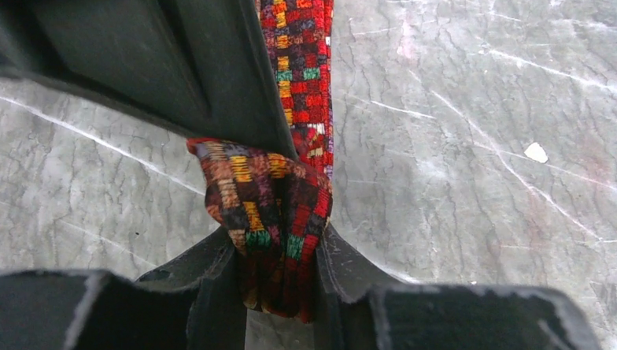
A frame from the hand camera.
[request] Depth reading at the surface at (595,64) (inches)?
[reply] 6.9
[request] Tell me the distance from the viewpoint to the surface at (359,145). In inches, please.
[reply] 6.5
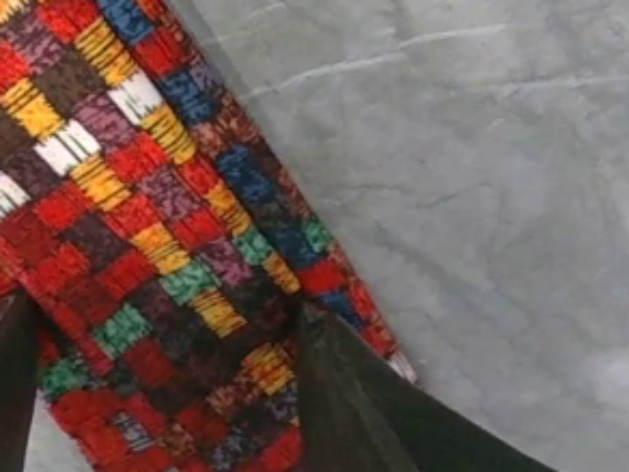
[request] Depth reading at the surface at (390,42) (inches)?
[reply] 5.3
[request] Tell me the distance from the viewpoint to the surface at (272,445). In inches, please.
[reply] 6.4
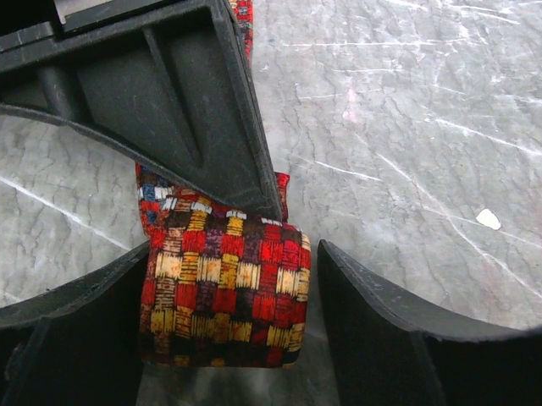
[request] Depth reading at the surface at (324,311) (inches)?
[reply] 5.1
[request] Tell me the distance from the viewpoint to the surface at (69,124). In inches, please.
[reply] 4.6
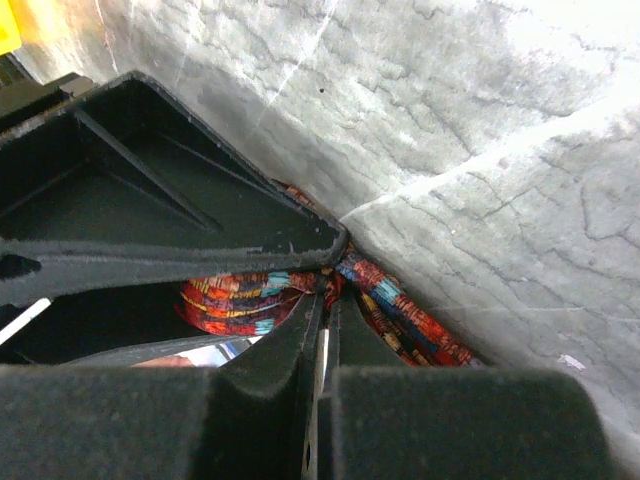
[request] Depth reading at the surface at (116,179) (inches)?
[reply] 4.9
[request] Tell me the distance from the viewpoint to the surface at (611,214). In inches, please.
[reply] 2.6
